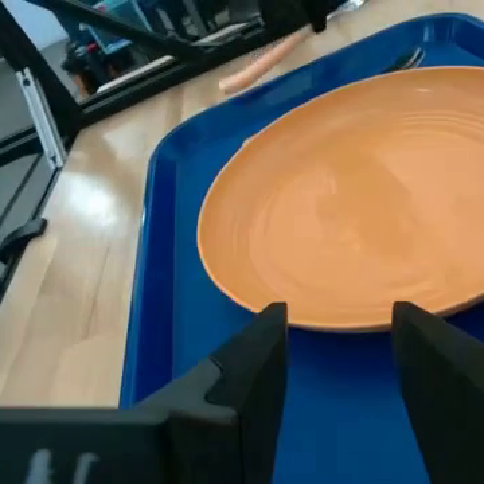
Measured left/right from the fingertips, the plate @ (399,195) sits 2 inches right.
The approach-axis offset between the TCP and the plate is 7 inches.
